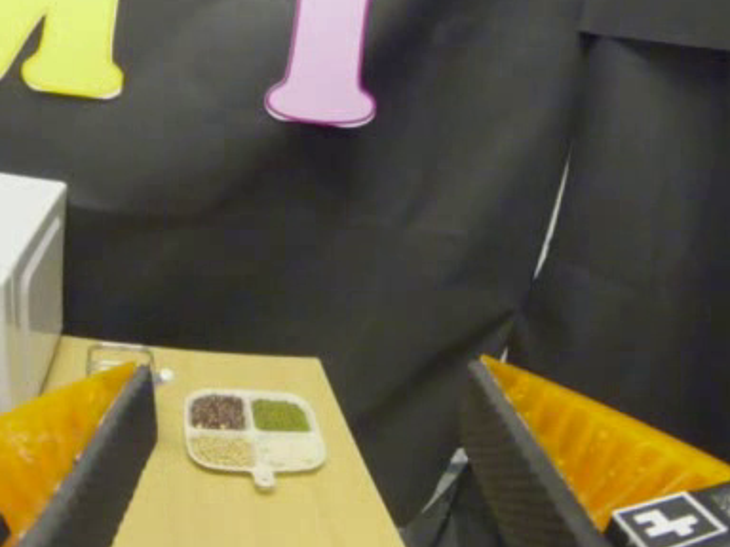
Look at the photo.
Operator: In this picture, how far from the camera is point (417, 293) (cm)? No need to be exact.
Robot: 109 centimeters
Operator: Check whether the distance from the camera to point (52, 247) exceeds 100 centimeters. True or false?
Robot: false
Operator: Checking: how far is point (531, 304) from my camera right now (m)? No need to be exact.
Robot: 1.14 meters
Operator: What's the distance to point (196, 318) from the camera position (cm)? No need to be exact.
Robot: 99 centimeters
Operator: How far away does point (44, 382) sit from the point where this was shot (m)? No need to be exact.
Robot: 0.68 meters
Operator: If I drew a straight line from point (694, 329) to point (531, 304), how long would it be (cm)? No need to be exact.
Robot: 37 centimeters
